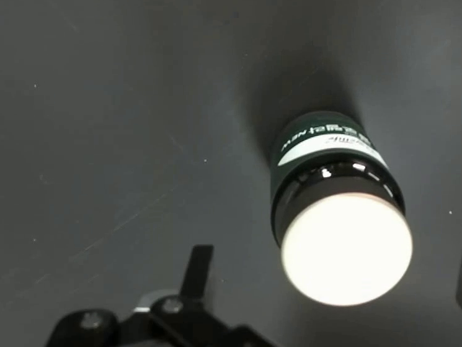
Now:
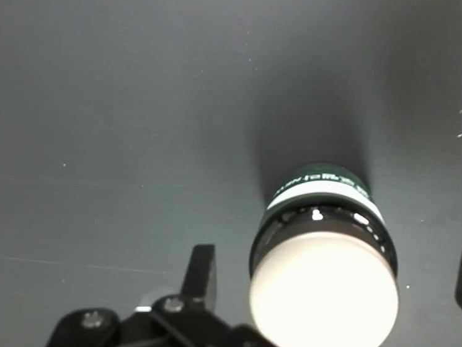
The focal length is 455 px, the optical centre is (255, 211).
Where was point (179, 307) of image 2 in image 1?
on the gripper
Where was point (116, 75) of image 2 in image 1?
out of view
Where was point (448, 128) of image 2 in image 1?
out of view
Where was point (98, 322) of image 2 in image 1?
on the gripper
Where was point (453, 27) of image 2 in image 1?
out of view
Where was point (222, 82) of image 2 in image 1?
out of view
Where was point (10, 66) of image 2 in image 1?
out of view
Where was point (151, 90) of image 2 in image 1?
out of view
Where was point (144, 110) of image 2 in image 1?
out of view
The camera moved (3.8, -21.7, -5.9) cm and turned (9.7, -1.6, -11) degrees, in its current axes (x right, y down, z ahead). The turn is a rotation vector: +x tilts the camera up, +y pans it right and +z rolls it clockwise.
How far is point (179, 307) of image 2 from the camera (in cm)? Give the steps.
Match in image 1: it moves with the camera, so can't triangulate
Depth by eye ≈ 11.3 cm
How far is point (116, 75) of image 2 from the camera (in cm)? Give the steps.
Match in image 1: out of view, so can't triangulate
Depth by eye ≈ 26.7 cm
